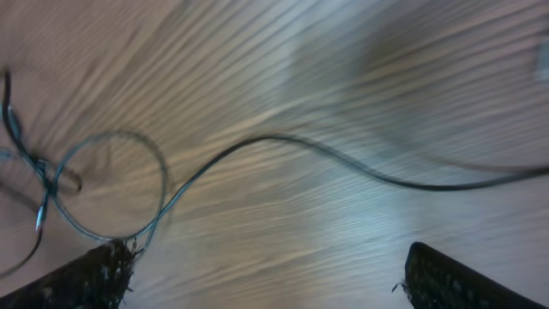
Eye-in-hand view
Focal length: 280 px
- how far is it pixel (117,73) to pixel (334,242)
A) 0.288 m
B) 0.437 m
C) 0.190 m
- A
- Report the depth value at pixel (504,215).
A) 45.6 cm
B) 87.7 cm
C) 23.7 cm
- C
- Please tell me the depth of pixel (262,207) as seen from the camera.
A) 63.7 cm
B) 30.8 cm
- B
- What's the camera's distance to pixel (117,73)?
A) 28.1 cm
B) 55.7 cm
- A
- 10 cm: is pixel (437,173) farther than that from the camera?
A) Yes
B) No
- A
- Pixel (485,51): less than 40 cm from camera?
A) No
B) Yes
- B
